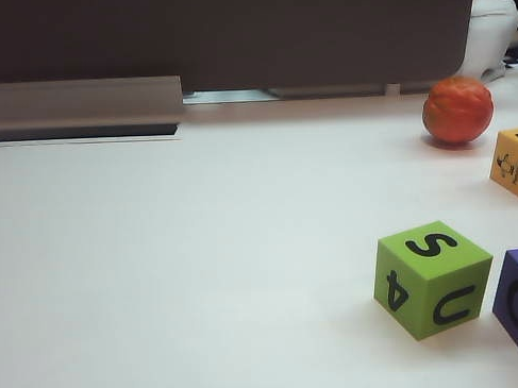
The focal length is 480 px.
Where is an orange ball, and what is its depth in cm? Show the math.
Location: (458, 105)
Edge pixels: (457, 77), (457, 142)
Apparent span = 142 - 77 = 65 px
True span ~ 7.2 cm
Depth = focal length * true span / apparent span = 480 * 7.2 / 65 = 53.2 cm
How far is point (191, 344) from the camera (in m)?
0.312
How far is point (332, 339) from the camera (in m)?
0.311
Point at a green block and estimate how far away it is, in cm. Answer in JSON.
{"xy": [432, 271], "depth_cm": 28.6}
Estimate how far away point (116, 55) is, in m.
0.699
